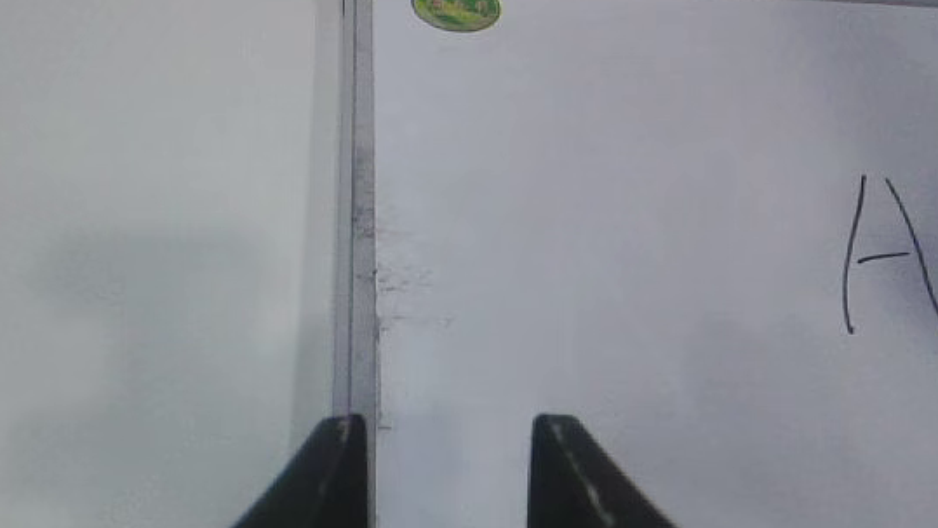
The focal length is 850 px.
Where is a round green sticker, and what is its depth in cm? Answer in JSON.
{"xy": [455, 2], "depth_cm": 49.1}
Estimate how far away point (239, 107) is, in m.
0.422
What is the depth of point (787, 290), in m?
0.388
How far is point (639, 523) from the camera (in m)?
0.088
